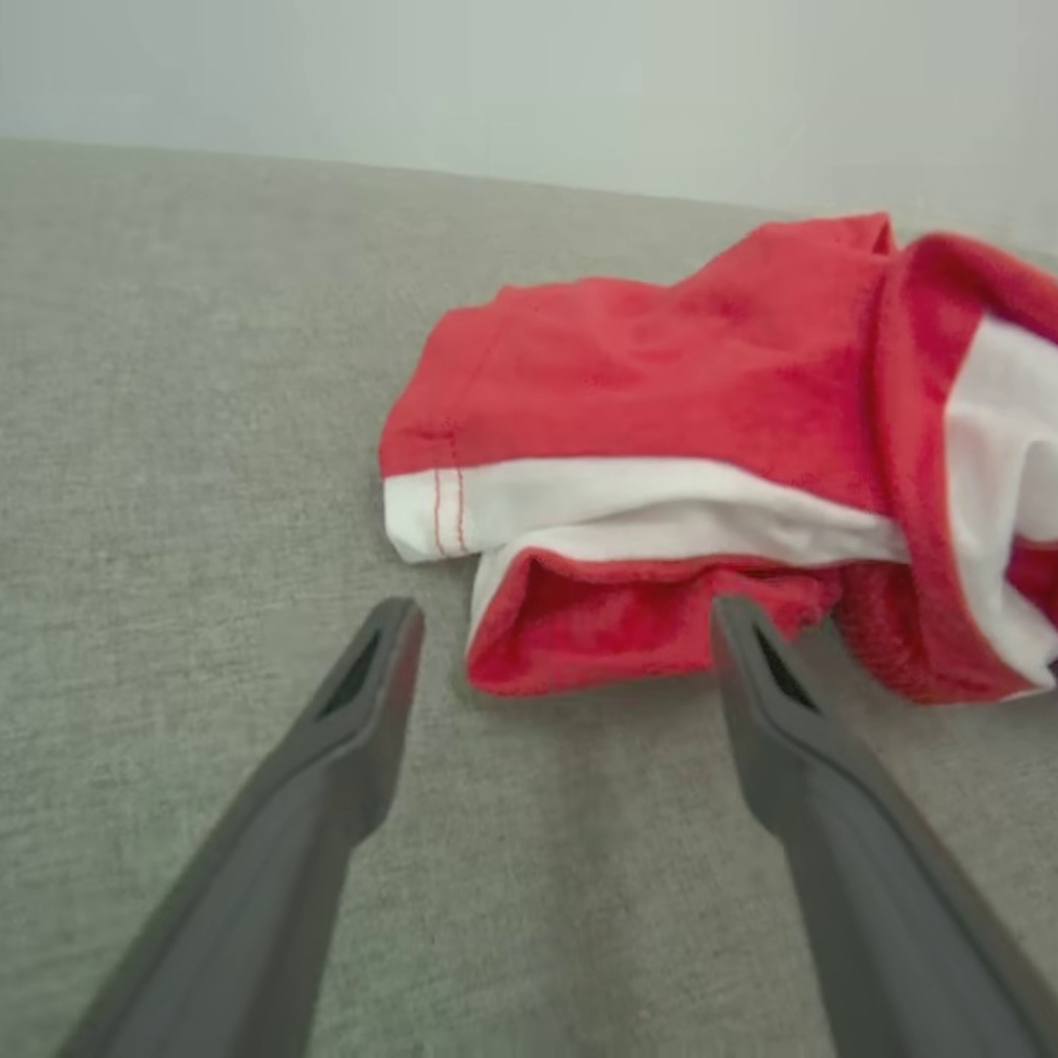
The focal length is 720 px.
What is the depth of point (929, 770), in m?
0.144
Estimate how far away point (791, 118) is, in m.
0.676
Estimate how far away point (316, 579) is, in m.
0.139
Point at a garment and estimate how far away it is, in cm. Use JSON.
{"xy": [858, 431], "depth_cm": 12.9}
